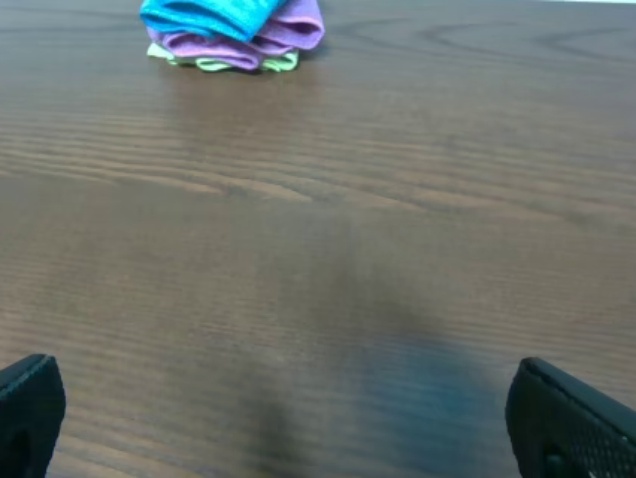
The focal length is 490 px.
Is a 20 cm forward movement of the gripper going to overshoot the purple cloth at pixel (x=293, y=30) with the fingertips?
No.
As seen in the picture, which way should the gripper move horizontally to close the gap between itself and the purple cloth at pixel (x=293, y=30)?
Right.
